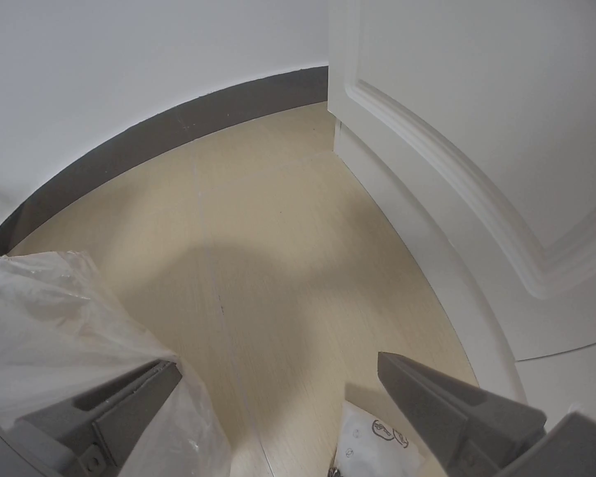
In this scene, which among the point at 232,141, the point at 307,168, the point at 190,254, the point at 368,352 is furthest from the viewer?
the point at 232,141

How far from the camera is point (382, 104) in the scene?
0.205m

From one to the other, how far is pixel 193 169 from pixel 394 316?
0.434 meters

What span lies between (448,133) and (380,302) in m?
0.196

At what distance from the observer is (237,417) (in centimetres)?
18.6

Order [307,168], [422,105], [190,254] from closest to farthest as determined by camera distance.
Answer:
[422,105]
[190,254]
[307,168]

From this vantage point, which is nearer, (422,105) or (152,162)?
(422,105)

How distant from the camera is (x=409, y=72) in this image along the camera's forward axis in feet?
0.500

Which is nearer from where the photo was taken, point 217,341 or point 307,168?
point 217,341

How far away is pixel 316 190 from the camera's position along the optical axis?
13.67 inches

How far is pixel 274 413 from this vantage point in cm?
19.0

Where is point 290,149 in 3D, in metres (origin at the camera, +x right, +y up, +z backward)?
(-0.013, 0.174, -0.405)

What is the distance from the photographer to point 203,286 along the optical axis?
0.883 feet

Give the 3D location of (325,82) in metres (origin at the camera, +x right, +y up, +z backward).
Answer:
(0.075, 0.385, -0.463)

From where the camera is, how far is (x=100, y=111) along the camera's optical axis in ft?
0.964

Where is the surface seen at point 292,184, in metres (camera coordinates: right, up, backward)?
(-0.009, 0.091, -0.356)

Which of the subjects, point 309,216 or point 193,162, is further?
point 193,162

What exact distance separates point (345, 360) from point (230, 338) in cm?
13.9

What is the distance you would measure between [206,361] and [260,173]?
1.019 feet

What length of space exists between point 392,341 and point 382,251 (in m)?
0.119

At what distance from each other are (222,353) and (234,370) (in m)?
0.026

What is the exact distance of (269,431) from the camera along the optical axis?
0.179 metres

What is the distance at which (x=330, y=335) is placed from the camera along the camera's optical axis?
235mm
